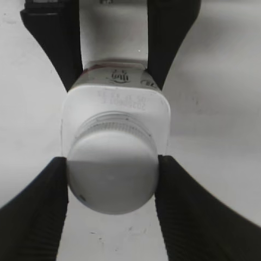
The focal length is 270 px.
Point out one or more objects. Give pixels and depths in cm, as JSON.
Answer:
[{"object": "cap", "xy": [113, 176], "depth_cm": 11.3}]

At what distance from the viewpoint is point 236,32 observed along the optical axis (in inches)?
8.54

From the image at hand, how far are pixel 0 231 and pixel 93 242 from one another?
8.64 inches

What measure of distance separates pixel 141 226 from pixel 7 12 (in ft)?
0.730

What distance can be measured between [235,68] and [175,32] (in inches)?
4.55

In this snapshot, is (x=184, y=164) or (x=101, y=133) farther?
(x=184, y=164)

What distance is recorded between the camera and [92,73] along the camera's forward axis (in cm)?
13.8

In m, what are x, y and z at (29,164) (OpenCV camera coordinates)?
(-0.092, 0.031, 0.238)

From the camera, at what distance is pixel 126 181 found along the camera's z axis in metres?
0.114

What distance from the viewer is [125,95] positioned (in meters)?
0.122

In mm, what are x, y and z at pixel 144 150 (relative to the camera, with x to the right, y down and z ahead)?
(6, 8, 110)

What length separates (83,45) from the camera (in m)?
0.210

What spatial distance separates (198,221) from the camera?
0.074 m

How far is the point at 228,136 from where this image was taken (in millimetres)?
244

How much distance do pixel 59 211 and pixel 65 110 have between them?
0.045 metres

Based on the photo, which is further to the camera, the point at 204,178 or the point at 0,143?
the point at 204,178

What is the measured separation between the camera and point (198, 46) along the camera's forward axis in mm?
218

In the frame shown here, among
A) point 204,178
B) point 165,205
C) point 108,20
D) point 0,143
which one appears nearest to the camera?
point 165,205
